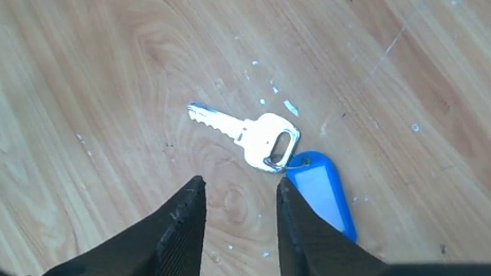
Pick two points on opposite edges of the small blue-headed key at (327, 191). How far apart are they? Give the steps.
True span ≈ 4.0 cm
Edge pixels: (297, 153), (355, 227)
Span in the image = √((355 - 297)² + (227 - 153)²) = 94 px
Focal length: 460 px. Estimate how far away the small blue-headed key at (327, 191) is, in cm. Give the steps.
Depth = focal length · true span / span in the image = 460 · 4.0 / 94 = 19.6 cm
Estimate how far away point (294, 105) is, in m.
0.204
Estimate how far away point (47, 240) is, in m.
0.221
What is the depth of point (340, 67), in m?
0.201
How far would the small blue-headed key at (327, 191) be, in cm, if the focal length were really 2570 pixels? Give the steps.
Depth = focal length · true span / span in the image = 2570 · 4.0 / 94 = 109.4 cm
